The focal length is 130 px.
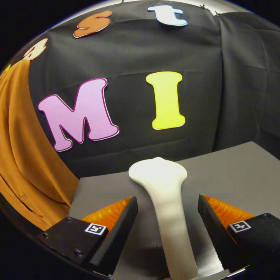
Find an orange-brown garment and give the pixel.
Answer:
(20, 155)

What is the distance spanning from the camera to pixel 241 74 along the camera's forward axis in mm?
426

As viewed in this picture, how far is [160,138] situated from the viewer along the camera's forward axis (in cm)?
67.1

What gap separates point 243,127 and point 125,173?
701 millimetres

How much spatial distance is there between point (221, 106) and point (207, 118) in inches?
5.14

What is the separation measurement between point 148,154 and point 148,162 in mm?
451

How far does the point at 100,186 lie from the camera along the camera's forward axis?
26.6 centimetres

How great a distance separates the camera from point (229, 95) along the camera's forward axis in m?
0.552

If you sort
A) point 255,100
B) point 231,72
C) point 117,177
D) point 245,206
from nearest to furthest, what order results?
1. point 245,206
2. point 117,177
3. point 255,100
4. point 231,72

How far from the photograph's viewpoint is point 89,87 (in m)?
0.484

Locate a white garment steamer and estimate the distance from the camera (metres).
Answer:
(170, 229), 0.111 metres

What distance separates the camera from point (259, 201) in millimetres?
118

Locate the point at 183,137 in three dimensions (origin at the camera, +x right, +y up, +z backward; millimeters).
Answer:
(245, 20, -696)

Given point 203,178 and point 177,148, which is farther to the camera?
point 177,148

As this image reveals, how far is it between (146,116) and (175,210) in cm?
52.5

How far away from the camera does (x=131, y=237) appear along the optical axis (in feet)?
0.461

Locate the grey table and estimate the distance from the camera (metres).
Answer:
[249, 174], 0.180 metres

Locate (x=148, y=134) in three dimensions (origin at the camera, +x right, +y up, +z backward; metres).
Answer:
(0.042, 0.031, -0.649)

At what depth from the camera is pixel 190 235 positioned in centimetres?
12.0

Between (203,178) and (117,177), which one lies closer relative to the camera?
(203,178)
